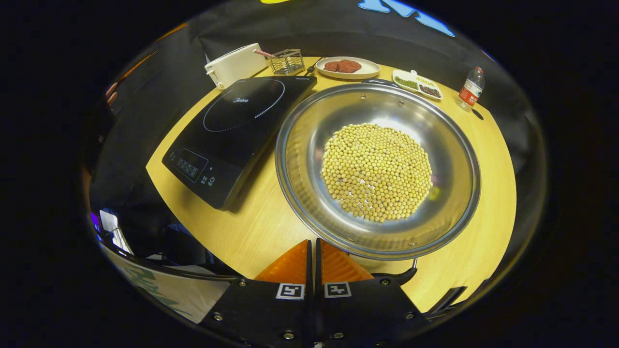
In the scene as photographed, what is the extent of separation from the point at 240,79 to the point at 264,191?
0.408 meters

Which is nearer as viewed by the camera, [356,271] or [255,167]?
[356,271]

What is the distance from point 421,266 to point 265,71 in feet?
2.534

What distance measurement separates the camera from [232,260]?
175 mm

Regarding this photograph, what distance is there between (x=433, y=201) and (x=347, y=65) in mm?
478

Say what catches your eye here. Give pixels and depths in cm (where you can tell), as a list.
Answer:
- wooden table (251,227): 19.8 cm
- wide steel pot (302,145)
- bottle (470,89)
- black induction cooktop (232,131): 22.9 cm
- wire basket (286,60)
- white toaster (234,65)

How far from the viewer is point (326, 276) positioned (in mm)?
82

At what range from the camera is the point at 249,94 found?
0.284m

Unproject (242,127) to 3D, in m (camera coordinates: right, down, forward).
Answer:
(-0.115, -0.096, 0.230)

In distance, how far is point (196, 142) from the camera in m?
0.232

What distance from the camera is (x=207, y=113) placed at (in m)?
0.277

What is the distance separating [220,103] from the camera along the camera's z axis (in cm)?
29.0

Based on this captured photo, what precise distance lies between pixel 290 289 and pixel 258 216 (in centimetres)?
15.6

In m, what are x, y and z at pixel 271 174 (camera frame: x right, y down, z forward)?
(-0.061, -0.005, 0.234)

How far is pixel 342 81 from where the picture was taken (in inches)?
13.46

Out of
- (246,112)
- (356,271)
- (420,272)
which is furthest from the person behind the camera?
(246,112)

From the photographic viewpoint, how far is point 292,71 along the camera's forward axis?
0.380m

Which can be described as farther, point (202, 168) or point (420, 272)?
point (202, 168)
